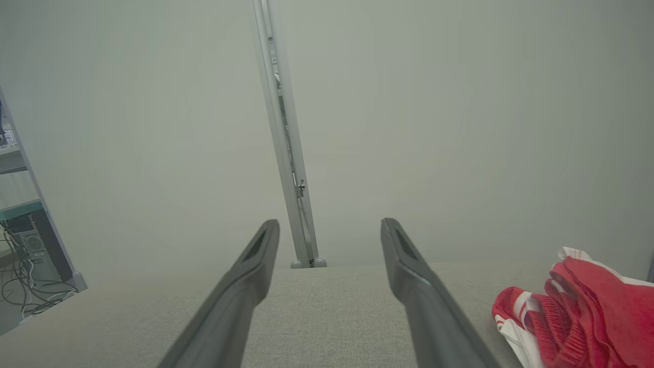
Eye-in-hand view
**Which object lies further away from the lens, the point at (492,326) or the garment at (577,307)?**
point at (492,326)

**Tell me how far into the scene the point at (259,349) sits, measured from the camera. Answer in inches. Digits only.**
11.9

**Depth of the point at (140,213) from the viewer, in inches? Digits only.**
33.4

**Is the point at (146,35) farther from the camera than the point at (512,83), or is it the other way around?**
point at (146,35)

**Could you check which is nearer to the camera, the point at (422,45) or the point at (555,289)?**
point at (555,289)

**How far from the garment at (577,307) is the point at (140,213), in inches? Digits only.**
42.0

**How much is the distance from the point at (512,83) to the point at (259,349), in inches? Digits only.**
28.5

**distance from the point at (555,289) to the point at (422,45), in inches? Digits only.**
21.9

